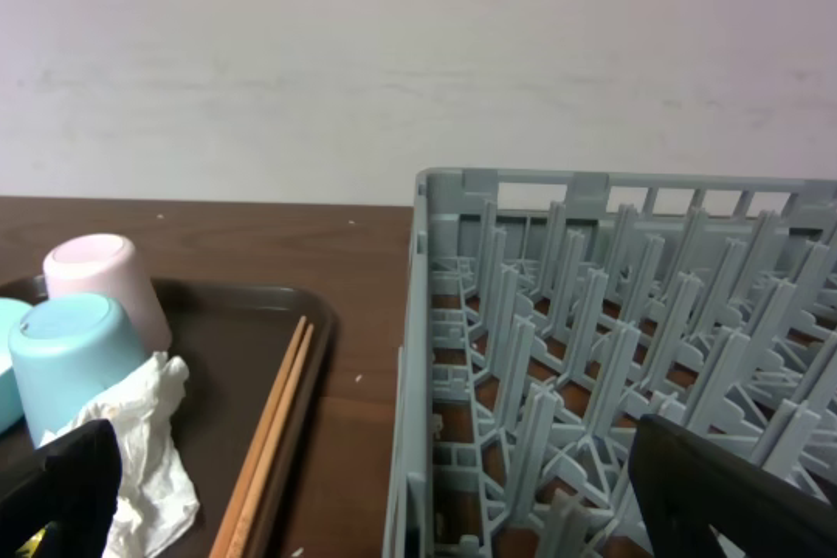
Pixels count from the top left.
> What side-to-side motion aligns the claw with the chopsticks at (272, 427), in inches?
2.5 inches left
> In gripper-forward terms, how far away is the chopsticks at (272, 427) from the tips, in inches?
6.4 inches
